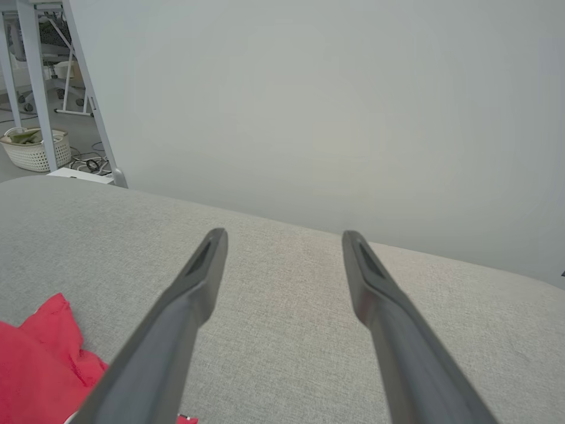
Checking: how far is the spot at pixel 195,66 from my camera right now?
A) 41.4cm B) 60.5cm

B

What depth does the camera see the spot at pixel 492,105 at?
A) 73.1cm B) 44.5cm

B

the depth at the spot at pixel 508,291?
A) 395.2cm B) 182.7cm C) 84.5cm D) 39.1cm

D

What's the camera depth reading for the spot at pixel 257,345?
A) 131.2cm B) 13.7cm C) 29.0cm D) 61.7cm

C

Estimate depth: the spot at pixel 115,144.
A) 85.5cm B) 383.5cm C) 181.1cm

A

